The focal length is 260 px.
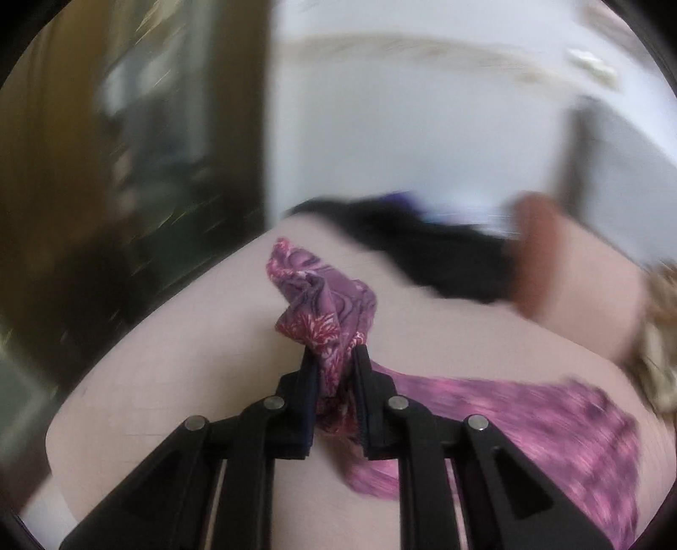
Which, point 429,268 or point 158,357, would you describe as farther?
point 429,268

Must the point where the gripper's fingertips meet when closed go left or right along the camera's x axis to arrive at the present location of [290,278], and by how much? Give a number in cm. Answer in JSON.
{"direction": "left", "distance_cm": 2.6}

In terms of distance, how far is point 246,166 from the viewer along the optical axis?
778mm

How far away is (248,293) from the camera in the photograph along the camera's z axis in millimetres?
384

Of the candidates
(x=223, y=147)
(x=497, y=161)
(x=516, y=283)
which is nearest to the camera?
(x=516, y=283)

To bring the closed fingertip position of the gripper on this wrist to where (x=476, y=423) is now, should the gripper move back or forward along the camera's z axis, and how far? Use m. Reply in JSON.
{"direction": "back", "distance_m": 0.072}

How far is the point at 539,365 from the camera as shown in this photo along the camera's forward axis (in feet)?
1.068

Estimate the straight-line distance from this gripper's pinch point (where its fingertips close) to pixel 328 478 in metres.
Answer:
0.162

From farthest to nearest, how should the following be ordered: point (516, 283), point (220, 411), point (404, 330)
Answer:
point (516, 283) → point (404, 330) → point (220, 411)

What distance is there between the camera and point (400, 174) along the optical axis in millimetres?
703

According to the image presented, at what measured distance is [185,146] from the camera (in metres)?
0.553

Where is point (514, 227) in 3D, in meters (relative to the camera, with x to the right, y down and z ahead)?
(0.411, -0.128, 0.487)

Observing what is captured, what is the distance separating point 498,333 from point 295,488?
0.385 metres

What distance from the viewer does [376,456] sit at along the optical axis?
0.201 feet

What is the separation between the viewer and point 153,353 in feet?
0.890

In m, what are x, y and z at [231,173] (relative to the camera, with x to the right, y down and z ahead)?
(-0.343, -0.359, 0.747)

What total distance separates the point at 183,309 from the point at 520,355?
1.787ft

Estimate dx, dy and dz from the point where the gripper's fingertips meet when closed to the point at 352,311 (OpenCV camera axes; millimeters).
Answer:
(8, -21, -1)

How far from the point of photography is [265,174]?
850 mm

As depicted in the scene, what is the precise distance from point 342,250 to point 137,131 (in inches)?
23.03

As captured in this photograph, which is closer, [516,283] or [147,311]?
[516,283]

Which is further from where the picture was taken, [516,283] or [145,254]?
[145,254]

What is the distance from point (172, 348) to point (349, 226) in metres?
0.402

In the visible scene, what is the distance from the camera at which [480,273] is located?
1.323 feet

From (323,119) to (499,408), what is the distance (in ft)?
2.844

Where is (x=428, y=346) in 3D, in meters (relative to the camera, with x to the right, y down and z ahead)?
(0.128, 0.088, 0.340)

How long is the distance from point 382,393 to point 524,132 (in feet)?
2.488
